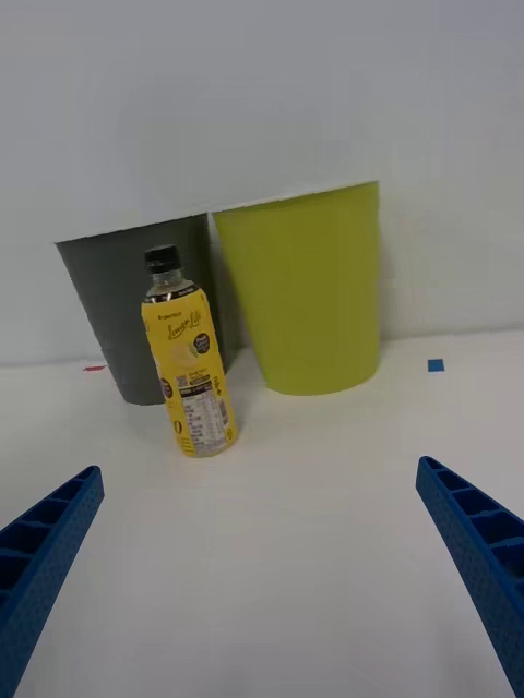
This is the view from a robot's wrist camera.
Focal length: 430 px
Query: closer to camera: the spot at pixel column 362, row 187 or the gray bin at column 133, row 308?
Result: The spot at pixel column 362, row 187 and the gray bin at column 133, row 308 differ in depth, and the closer of them is the spot at pixel column 362, row 187.
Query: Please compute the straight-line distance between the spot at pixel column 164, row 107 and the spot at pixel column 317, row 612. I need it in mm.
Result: From the spot at pixel column 164, row 107 to the spot at pixel column 317, row 612 it is 630 mm.
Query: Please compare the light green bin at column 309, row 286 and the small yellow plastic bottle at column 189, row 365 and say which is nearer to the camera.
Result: Of the light green bin at column 309, row 286 and the small yellow plastic bottle at column 189, row 365, the camera is closer to the small yellow plastic bottle.
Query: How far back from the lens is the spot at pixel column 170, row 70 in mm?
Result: Measured from the camera, the spot at pixel column 170, row 70 is 576 mm away.
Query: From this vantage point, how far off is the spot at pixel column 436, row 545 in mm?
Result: The picture puts the spot at pixel column 436, row 545 at a depth of 283 mm.
